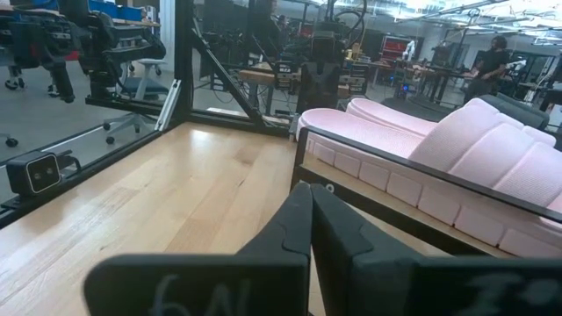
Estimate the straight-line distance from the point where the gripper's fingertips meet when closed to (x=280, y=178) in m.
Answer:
0.430

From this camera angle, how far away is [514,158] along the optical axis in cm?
16.6

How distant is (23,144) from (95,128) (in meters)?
0.633

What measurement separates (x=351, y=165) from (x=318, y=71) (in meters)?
0.381

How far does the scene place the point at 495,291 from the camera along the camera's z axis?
0.116 ft

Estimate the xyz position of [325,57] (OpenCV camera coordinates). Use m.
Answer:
(0.089, -0.198, 0.572)

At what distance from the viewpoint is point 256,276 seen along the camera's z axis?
0.115ft

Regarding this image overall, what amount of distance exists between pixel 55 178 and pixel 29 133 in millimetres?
3071

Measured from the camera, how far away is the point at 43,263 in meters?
0.286

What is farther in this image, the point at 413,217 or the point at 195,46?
the point at 195,46

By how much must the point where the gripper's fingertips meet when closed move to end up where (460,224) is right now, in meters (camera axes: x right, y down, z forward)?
(0.099, 0.023, 0.065)

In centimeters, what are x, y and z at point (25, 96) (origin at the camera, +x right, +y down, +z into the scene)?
(-335.0, -79.2, 372.3)

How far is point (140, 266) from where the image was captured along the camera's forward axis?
0.117ft

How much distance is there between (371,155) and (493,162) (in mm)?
70

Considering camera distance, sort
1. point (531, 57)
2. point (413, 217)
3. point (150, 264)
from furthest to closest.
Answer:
point (531, 57) > point (413, 217) > point (150, 264)

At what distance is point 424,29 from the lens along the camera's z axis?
3.594 m

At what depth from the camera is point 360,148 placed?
0.203 m

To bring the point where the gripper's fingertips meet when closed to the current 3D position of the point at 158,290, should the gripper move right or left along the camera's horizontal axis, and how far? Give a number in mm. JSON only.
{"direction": "left", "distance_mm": 26}

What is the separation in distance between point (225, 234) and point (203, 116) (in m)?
0.493

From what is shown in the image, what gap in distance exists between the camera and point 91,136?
2785 millimetres

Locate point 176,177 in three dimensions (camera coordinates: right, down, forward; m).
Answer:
(-0.179, 0.036, 0.490)

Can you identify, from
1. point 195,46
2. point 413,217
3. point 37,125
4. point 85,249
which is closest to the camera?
point 413,217

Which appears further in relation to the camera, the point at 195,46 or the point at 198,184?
the point at 195,46

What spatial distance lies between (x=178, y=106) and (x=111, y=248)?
1.690ft

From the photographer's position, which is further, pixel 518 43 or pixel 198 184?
pixel 518 43

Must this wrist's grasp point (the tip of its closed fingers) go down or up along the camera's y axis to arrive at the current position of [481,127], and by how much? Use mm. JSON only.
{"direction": "up", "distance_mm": 37}

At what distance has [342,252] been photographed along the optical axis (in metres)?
0.066
